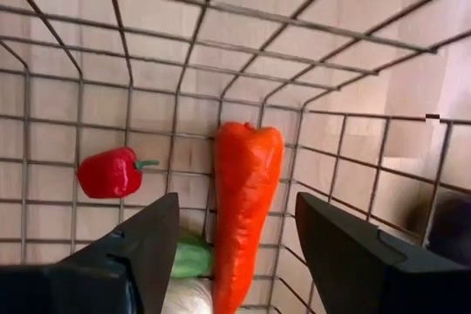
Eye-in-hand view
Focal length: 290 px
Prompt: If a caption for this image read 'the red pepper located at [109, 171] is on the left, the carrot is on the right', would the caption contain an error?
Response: no

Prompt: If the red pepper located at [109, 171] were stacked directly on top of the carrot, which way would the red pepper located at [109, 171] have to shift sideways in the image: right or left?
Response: right

